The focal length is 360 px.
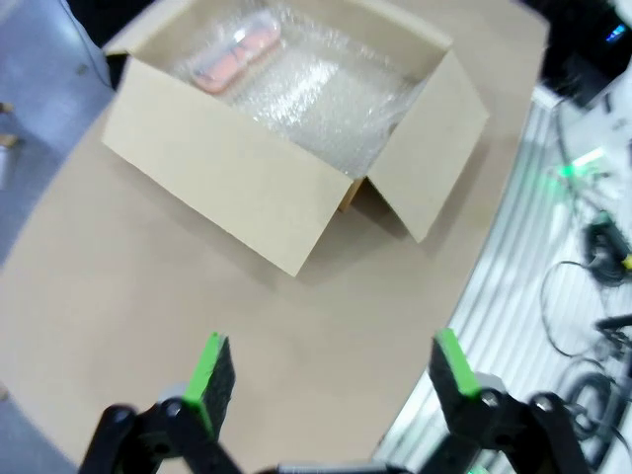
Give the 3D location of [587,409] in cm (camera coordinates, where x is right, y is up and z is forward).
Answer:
(57.8, -35.6, 54.5)

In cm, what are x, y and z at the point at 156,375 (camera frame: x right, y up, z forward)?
(-19.8, -16.6, 39.5)

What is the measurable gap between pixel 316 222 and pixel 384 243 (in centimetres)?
11.5

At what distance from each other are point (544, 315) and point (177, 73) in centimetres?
78.1

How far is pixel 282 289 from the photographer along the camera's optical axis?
1.415 ft

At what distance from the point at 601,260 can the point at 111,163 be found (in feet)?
3.147

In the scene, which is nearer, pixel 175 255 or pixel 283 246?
pixel 283 246

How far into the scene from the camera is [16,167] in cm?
140.5

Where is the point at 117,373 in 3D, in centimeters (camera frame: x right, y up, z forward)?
(-25.5, -16.8, 39.0)

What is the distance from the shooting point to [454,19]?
57.1 centimetres

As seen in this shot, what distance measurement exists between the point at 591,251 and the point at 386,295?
549 millimetres

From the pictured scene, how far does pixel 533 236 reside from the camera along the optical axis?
634 millimetres

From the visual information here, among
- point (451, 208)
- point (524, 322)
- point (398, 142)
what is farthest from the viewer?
point (524, 322)

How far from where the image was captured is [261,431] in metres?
0.389

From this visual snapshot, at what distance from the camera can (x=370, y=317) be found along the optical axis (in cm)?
43.0

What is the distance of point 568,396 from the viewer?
1.788ft

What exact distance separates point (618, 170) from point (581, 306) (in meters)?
0.336

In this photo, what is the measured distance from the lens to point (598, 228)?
0.618 meters

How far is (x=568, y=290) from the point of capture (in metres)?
0.611

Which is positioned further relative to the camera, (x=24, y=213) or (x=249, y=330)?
(x=24, y=213)

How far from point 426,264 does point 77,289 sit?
470 mm

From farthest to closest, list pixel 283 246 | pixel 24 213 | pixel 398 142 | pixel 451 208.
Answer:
pixel 24 213
pixel 451 208
pixel 283 246
pixel 398 142

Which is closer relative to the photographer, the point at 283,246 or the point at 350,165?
the point at 283,246
